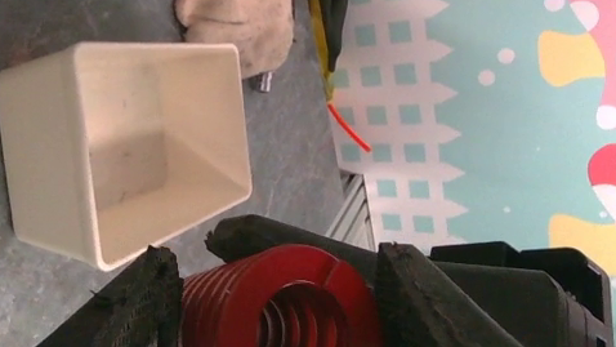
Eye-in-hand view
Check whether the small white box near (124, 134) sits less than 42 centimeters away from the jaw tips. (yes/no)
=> Yes
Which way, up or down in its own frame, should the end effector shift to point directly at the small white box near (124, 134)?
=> Down
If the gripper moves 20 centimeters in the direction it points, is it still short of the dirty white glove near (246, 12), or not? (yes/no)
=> Yes
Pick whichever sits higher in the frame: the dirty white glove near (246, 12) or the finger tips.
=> The dirty white glove near (246, 12)
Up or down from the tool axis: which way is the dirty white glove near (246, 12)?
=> Down
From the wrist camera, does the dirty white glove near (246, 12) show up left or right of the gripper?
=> Left
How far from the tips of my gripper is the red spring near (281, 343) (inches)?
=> 0.3 inches
